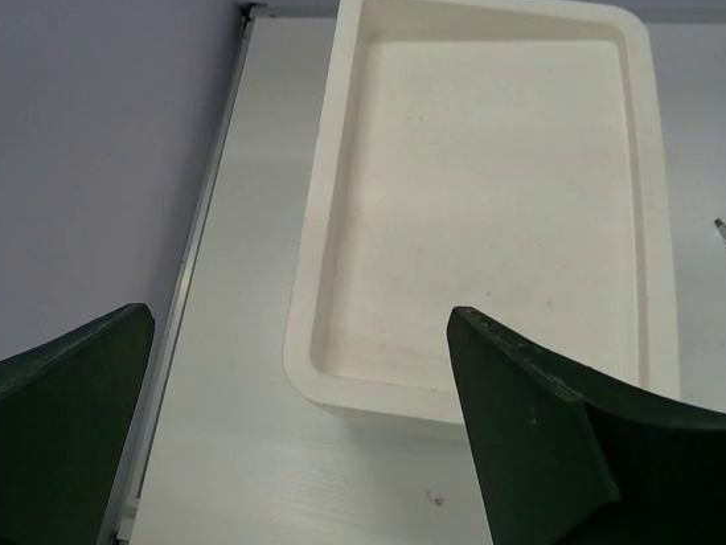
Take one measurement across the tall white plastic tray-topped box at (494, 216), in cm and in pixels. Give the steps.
Real size ≈ 19.3 cm
Endpoints: (309, 195), (669, 237)
Size in pixels = √((669 - 309)² + (237 - 195)²) = 362 px
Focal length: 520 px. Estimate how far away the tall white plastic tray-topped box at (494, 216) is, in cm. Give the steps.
Depth = focal length · real size / size in pixels = 520 · 19.3 / 362 = 27.7 cm
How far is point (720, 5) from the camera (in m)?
0.59
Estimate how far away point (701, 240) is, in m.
0.51
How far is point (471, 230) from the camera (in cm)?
29.7
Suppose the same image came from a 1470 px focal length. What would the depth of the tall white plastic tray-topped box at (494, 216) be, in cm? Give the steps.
Depth = focal length · real size / size in pixels = 1470 · 19.3 / 362 = 78.4 cm
